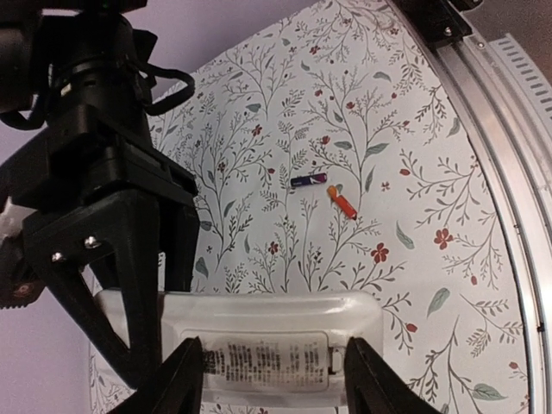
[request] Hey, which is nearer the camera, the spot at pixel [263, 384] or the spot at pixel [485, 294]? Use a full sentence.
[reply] Looking at the spot at pixel [263, 384] and the spot at pixel [485, 294], the camera sits closer to the spot at pixel [263, 384].
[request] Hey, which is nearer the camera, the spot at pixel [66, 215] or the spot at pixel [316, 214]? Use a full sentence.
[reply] Looking at the spot at pixel [66, 215] and the spot at pixel [316, 214], the camera sits closer to the spot at pixel [66, 215].
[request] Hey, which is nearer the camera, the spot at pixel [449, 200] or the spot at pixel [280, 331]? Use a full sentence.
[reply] Looking at the spot at pixel [449, 200] and the spot at pixel [280, 331], the camera sits closer to the spot at pixel [280, 331].
